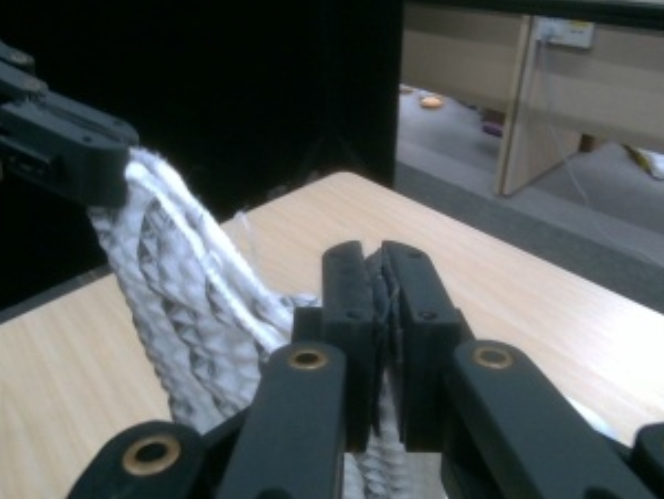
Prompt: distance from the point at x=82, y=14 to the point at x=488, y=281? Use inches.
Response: 37.4in

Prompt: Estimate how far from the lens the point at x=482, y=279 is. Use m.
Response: 0.540m

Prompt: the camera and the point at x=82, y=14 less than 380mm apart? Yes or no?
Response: no

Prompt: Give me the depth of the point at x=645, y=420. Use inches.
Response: 15.4in

